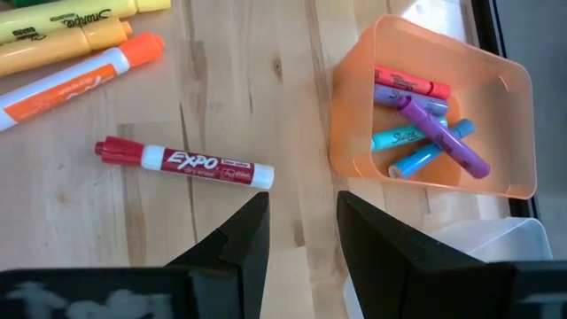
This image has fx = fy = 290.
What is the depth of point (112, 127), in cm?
19.9
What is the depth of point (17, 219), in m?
0.173
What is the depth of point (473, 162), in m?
0.276
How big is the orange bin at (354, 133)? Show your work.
True size ≈ 19.2 cm
Edges: (332, 92), (532, 116)
Apparent size = √((532 − 332)² + (116 − 92)²) = 201 px
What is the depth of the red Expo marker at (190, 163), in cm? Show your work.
True size ≈ 11.9 cm
Edges: (96, 147), (272, 177)
Apparent size = √((272 − 96)² + (177 − 147)²) = 179 px
Depth = focal length × true size / apparent size = 290 × 11.9 / 179 = 19.3 cm
